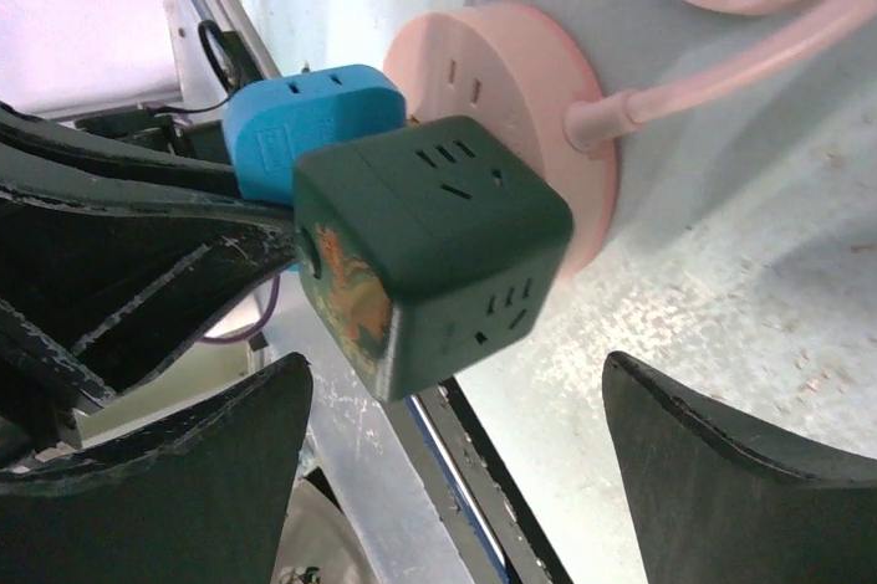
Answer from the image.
Which side of the round pink plastic power socket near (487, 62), right or left from the camera's view, is farther from the plug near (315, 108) for a hand to reach in?
Options: left | right
Answer: right
Which direction, right or left in the image, do you nudge the round pink plastic power socket to move it nearer the plug?
Options: left | right
Answer: left
Turn the image a quarter turn anticlockwise: which of the dark green box-shaped adapter or the round pink plastic power socket is then nearer the right-hand edge?
Options: the dark green box-shaped adapter | the round pink plastic power socket
Answer: the dark green box-shaped adapter
With image rows numbered from the top starting at zero, is the row number of the plug larger than that of the dark green box-shaped adapter?
Options: yes | no
Answer: no
